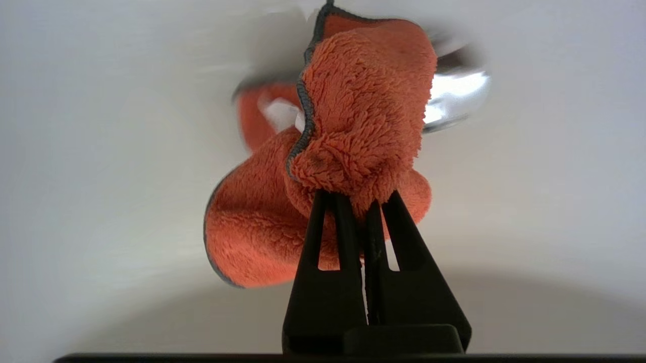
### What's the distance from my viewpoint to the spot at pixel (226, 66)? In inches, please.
Approx. 9.6 inches

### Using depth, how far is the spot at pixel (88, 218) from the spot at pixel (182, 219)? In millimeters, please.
Approx. 65 millimeters

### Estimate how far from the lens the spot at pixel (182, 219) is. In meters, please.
Approx. 0.264 meters

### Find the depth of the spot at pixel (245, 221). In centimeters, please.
Approx. 14.0 centimeters

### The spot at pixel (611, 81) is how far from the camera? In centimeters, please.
Approx. 24.0 centimeters

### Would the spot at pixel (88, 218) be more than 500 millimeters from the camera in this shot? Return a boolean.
False

